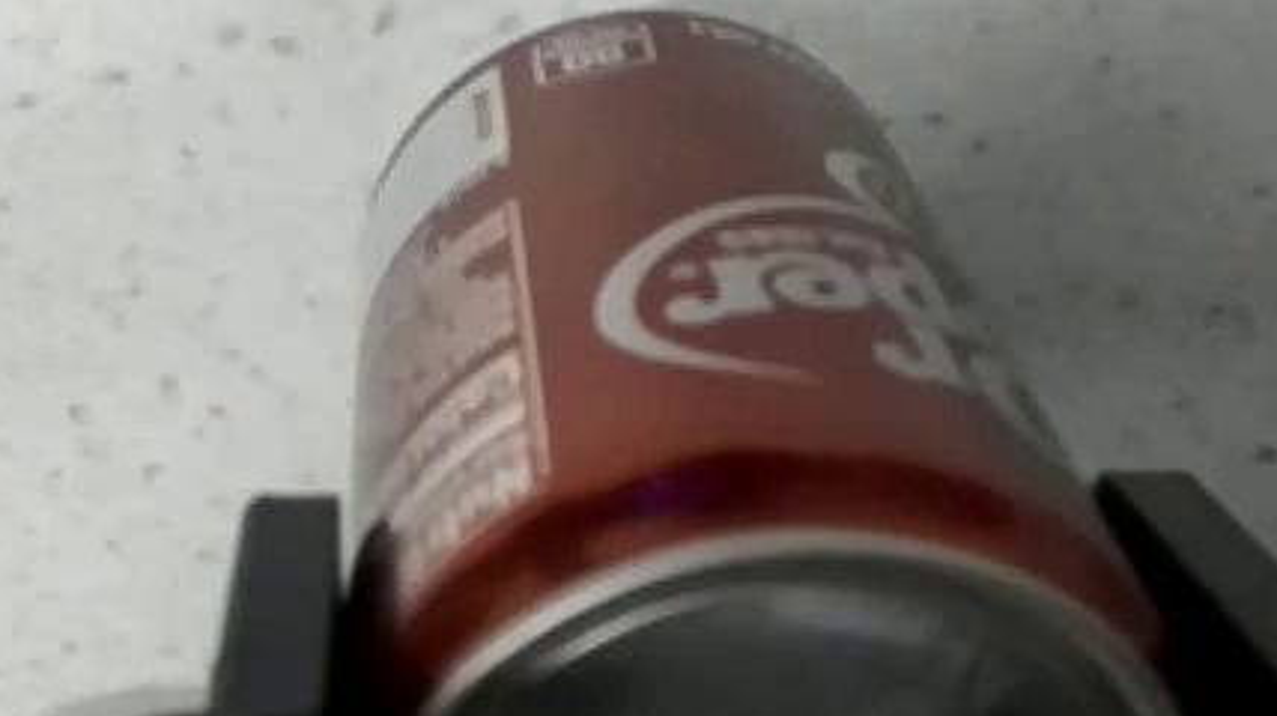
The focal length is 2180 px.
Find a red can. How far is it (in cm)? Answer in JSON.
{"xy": [756, 610], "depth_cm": 13.6}
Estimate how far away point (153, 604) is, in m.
0.287
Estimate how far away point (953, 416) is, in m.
0.146
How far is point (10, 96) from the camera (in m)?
0.254
